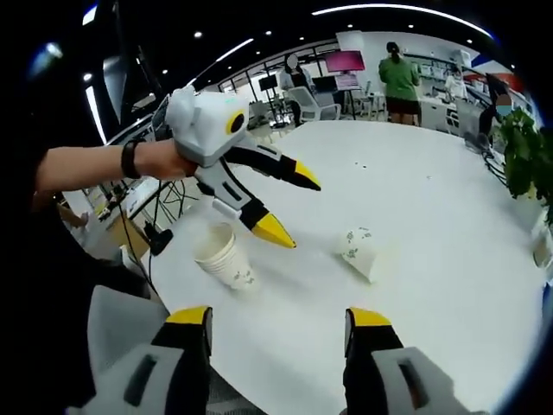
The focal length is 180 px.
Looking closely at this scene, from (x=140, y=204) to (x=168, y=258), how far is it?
188 millimetres

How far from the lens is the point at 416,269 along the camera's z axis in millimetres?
225

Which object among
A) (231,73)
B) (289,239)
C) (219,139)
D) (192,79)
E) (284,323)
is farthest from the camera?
(231,73)

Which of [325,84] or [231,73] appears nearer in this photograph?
[325,84]

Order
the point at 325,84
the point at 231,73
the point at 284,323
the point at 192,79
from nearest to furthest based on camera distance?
1. the point at 284,323
2. the point at 325,84
3. the point at 192,79
4. the point at 231,73

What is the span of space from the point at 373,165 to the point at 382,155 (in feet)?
0.296

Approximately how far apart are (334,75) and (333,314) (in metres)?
2.996

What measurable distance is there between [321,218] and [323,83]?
14.211 ft

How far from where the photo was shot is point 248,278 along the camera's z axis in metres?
0.284

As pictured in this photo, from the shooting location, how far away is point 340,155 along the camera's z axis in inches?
22.91

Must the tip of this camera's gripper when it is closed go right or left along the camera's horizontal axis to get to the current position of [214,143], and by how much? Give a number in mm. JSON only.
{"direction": "left", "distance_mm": 70}

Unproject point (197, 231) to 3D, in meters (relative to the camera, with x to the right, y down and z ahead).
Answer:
(-0.229, 0.031, 0.483)

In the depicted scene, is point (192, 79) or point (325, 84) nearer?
point (325, 84)

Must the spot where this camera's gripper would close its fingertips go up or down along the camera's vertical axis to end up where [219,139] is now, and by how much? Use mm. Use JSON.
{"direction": "up", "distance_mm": 132}

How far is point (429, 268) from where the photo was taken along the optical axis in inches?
8.42

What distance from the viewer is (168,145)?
0.175 m

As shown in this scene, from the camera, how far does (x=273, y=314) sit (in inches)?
9.97

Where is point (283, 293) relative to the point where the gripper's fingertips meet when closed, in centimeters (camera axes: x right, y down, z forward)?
(-0.1, 6.3, 14.9)

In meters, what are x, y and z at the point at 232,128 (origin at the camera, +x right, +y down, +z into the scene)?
(-0.045, -0.090, 0.157)

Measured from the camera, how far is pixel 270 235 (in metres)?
0.193

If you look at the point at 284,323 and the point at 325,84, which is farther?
the point at 325,84

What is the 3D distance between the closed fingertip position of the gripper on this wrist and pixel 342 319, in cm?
14.6

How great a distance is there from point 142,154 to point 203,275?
0.271 metres

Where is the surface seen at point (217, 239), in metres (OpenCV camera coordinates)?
(-0.097, 0.030, 0.280)

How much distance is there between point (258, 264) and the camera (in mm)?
335

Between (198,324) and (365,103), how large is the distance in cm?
447.6

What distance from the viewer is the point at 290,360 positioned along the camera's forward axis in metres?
0.191
